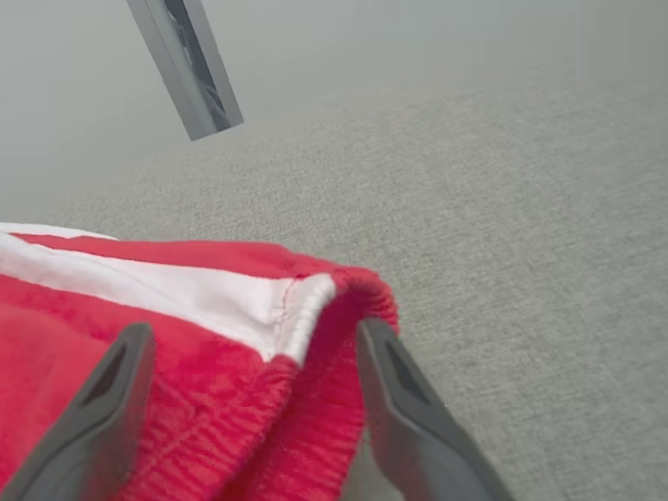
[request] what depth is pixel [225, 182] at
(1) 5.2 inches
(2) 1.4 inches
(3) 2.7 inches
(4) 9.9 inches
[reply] (4) 9.9 inches
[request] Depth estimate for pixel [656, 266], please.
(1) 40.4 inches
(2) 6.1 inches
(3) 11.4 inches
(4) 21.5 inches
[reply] (2) 6.1 inches
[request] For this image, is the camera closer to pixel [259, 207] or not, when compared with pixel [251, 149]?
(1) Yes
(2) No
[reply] (1) Yes
